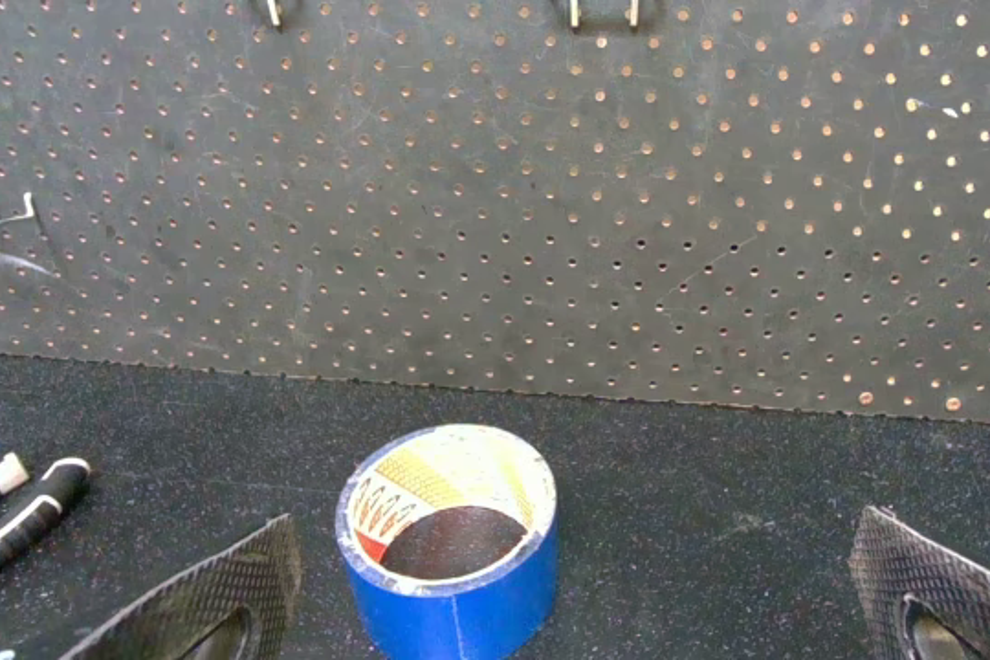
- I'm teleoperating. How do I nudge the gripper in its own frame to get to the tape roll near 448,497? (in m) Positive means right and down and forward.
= (-0.068, 0.138, 0.150)
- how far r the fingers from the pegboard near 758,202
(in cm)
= 26.0
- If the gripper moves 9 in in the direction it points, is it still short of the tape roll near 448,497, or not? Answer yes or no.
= No
